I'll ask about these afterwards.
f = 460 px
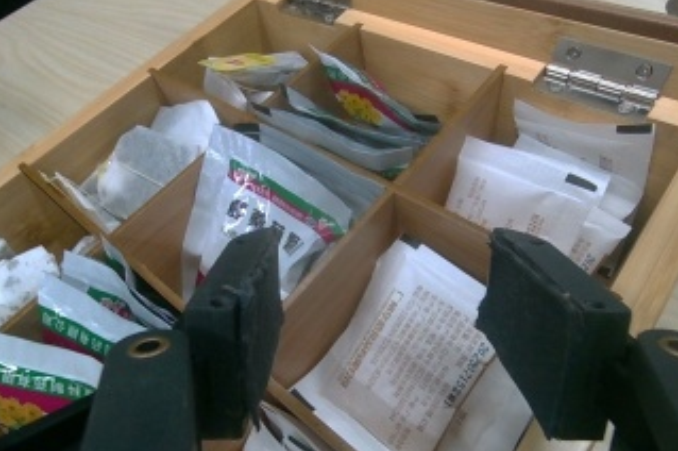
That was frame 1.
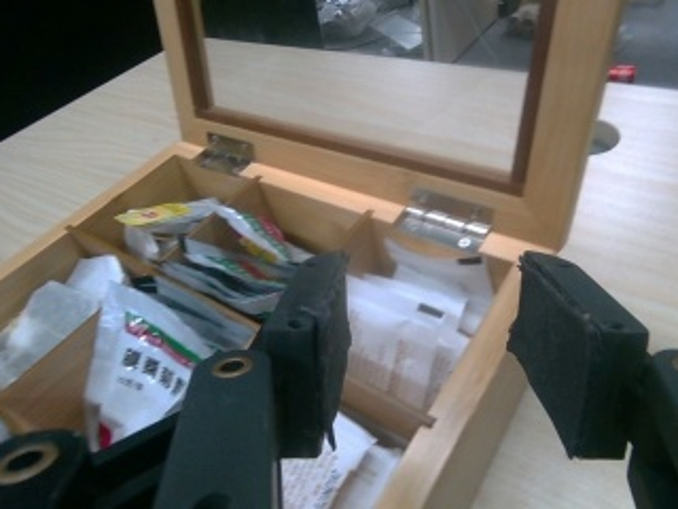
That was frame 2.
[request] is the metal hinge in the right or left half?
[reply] Right
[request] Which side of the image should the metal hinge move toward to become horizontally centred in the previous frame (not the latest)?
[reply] Left
